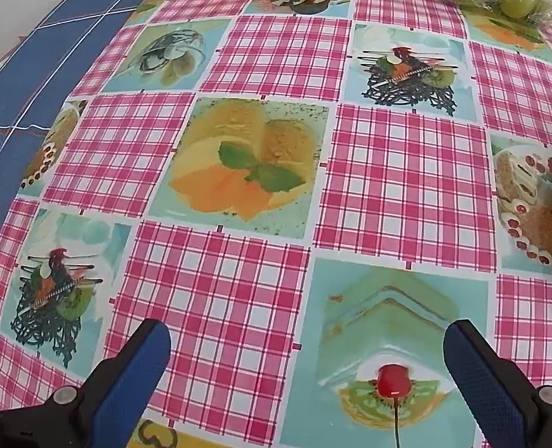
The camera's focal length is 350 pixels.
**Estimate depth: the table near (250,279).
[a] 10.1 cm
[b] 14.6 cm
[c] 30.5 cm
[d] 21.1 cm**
d

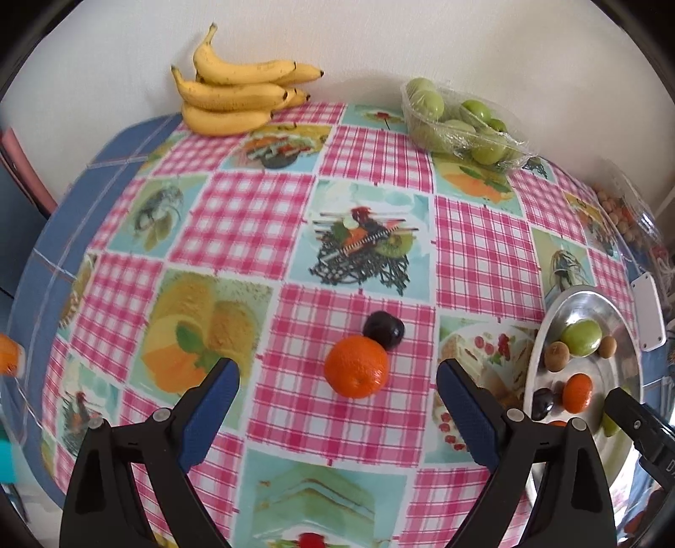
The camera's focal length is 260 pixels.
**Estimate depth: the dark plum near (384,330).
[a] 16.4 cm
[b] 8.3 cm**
a

